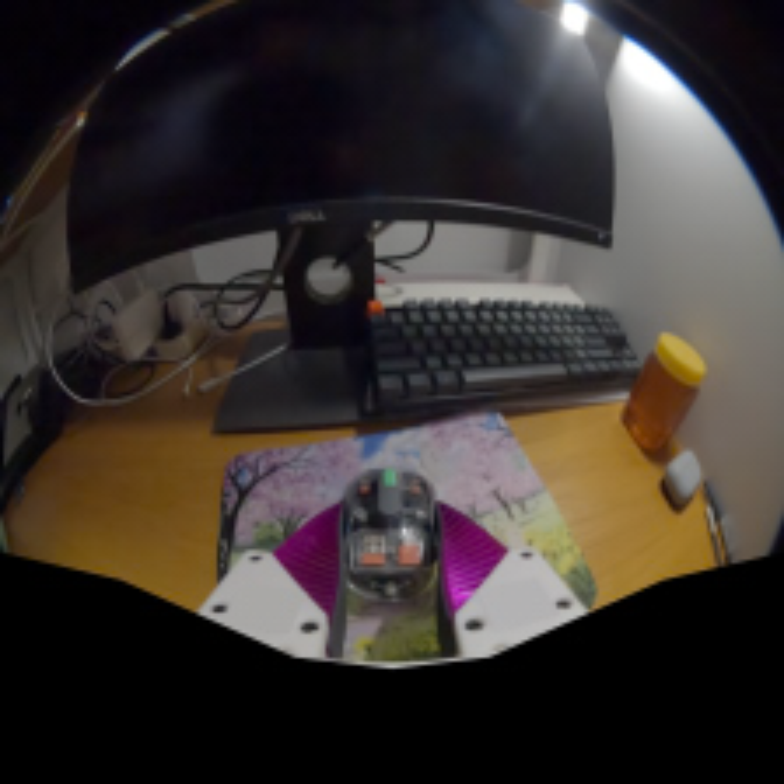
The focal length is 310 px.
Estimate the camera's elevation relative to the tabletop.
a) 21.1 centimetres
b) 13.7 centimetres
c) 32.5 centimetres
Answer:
a)
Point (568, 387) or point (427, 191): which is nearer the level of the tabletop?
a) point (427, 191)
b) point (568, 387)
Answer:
b)
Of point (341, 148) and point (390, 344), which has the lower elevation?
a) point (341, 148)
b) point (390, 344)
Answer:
b)
